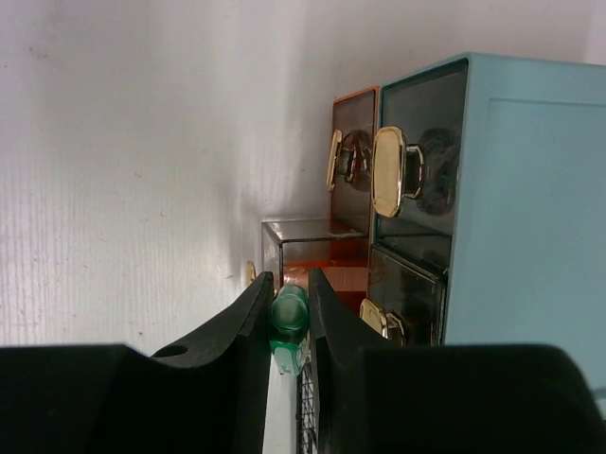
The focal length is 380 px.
Q: So how far away from us is the spot at <101, 20> in this picture? Measure in meters. Tell me briefly.
A: Roughly 0.219 metres from the viewpoint.
Q: So how far away from us is the spot at <410, 404> in this picture? Measure in meters. Tell me briefly.
A: Roughly 0.030 metres from the viewpoint.
Q: So how far away from us is the spot at <335, 126> in this picture? Measure in meters. Tell me briefly.
A: Roughly 0.257 metres from the viewpoint.
Q: So how far away from us is the spot at <132, 183> in this picture? Measure in meters. Tell me briefly.
A: Roughly 0.241 metres from the viewpoint.
